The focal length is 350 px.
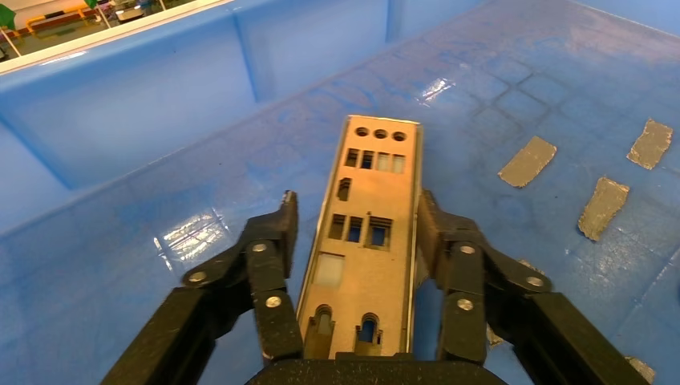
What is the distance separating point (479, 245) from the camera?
0.123 meters

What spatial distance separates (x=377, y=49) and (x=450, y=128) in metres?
0.107

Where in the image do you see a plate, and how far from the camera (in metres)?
(365, 241), 0.165 metres

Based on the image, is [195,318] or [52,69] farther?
[52,69]

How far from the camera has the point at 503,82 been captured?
0.911 ft

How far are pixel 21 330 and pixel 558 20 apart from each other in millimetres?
467

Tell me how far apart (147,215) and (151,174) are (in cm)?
3.4

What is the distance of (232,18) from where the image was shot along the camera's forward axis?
21.3 cm

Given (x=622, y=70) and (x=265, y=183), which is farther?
(x=622, y=70)

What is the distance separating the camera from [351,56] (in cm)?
28.8

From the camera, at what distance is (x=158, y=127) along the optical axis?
0.228 m

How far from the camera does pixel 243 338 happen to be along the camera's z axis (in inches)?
6.53

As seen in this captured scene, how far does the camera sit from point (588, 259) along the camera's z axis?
0.181 metres

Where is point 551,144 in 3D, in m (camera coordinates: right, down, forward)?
(0.142, -0.035, 0.233)

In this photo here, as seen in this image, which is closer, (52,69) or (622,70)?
(52,69)

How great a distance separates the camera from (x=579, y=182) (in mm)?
213

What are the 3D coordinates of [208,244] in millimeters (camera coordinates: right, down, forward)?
(-75, 27, 199)

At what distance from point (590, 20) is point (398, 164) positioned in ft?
0.946
